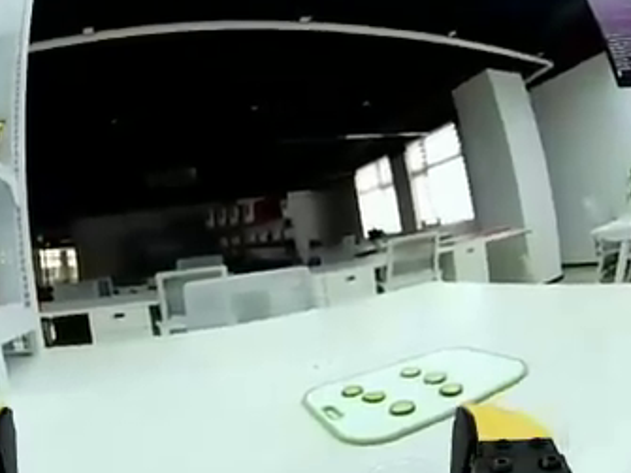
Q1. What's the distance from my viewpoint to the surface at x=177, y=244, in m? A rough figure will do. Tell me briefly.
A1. I'd say 4.2 m.

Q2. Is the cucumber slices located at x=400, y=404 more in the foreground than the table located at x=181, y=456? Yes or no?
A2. No

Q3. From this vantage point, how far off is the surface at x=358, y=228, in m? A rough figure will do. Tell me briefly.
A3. Depth: 5.2 m.

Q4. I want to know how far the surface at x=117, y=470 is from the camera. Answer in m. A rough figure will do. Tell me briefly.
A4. Roughly 0.3 m from the viewpoint.

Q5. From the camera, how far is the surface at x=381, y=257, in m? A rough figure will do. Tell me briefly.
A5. It's about 3.3 m away.

